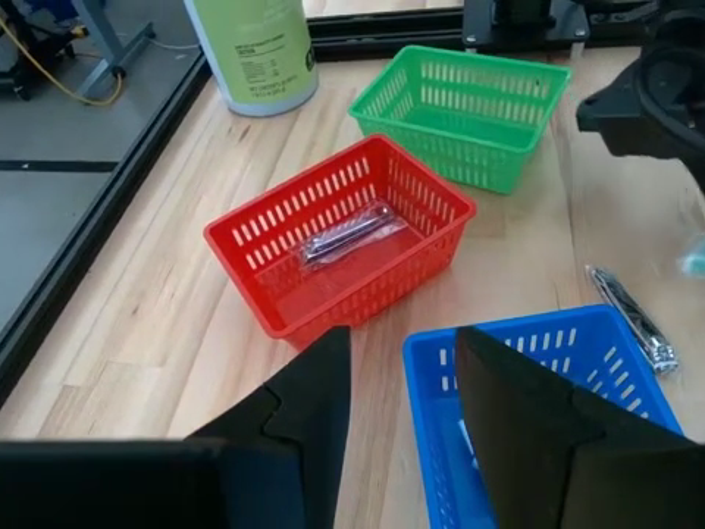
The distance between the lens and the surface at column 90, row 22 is 239.1 cm.
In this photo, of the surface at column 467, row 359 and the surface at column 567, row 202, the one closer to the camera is the surface at column 467, row 359.
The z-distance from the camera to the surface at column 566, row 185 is 37.6 cm.
